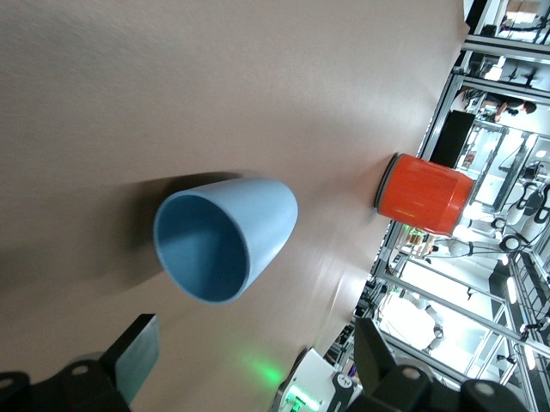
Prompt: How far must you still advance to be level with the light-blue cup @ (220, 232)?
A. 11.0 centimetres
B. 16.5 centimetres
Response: A

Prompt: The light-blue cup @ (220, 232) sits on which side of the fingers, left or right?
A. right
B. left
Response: B

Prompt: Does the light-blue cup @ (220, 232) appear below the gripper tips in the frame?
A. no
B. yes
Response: A

